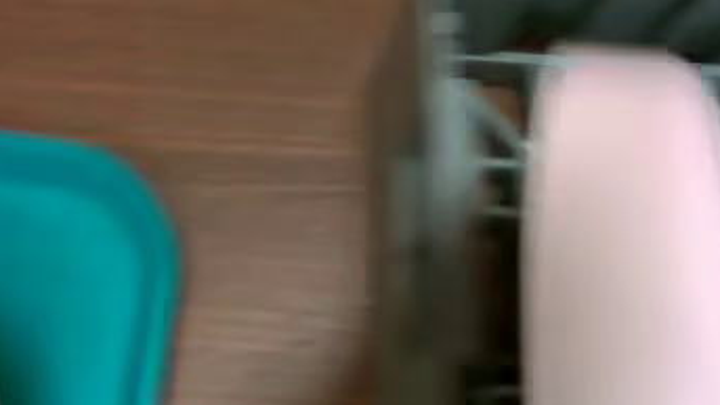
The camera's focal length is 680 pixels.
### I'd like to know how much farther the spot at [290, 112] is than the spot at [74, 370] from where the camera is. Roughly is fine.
0.04 m

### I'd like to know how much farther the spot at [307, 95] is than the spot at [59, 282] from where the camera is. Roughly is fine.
0.04 m

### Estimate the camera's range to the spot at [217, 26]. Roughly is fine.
0.29 m

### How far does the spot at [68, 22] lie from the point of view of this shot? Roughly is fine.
0.28 m

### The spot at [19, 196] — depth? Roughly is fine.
0.25 m

